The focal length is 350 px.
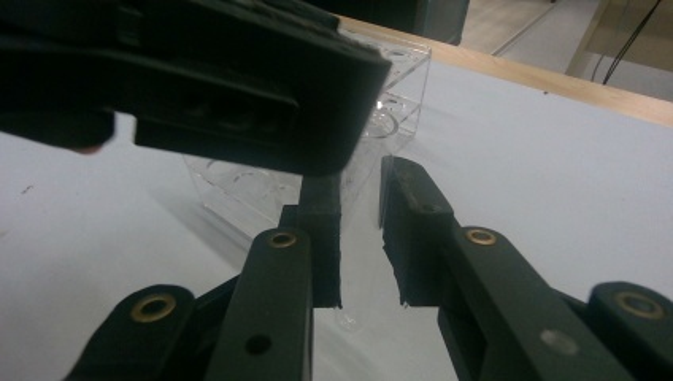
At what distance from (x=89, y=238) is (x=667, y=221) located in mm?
364

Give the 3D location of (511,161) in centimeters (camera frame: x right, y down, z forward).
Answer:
(13.4, -2.2, 26.2)

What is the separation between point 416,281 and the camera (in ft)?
0.265

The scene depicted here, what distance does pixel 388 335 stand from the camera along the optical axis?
169 mm

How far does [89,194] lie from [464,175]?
266 mm

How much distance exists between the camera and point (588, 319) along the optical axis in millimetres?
61

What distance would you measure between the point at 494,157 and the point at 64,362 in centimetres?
29.0

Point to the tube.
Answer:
(359, 238)

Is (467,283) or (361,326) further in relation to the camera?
(361,326)

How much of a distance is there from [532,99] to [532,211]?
0.500ft

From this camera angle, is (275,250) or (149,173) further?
(149,173)

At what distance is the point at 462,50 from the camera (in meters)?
0.452

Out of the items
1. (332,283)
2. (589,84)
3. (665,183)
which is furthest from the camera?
(589,84)

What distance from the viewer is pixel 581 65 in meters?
1.286

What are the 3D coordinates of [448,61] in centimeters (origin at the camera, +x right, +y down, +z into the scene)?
(14.0, -16.1, 42.9)

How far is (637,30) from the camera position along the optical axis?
3.539 ft

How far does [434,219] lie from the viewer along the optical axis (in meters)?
0.076

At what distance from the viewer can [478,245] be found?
7.0cm
